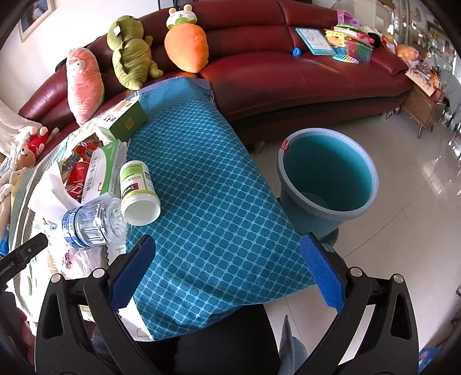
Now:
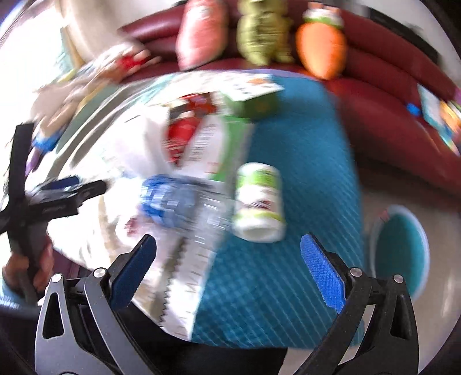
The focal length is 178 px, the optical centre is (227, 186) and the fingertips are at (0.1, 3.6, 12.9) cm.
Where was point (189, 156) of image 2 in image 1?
[86, 188]
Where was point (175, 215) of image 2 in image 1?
[87, 232]
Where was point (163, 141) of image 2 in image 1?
[67, 187]
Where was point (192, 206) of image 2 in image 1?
[94, 219]
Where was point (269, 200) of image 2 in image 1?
[135, 183]
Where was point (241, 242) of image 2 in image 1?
[140, 229]
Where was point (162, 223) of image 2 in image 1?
[84, 244]
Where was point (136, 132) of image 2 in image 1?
[46, 190]
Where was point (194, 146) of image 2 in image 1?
[87, 179]
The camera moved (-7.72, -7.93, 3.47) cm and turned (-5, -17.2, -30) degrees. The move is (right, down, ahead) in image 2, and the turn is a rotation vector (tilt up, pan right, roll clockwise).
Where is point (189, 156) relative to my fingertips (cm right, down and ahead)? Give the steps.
In image 1: (86, 188)
Lens distortion: too large to triangulate
Depth by eye ≈ 25.7 cm
Right of the camera = (x − centre x) × depth ÷ focal length = (189 − 227) × 25.7 ÷ 178 = -5.5 cm
Down from the camera = (y − centre y) × depth ÷ focal length = (156 − 186) × 25.7 ÷ 178 = -4.3 cm
Offset = (right, down, depth) − fingertips = (-5.5, -4.3, 25.7) − (0.1, 3.6, 12.9) = (-5.6, -7.9, 12.8) cm
Between the fingers? no
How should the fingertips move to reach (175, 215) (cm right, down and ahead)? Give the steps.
In image 1: (87, 232)
Lens distortion: too large to triangulate
Depth by eye ≈ 19.2 cm
Right of the camera ≈ -5.9 cm
Down from the camera ≈ 3.2 cm
Offset = (right, down, depth) − fingertips = (-5.9, 3.2, 19.2) − (0.1, 3.6, 12.9) = (-6.0, -0.4, 6.3) cm
Between the fingers? no
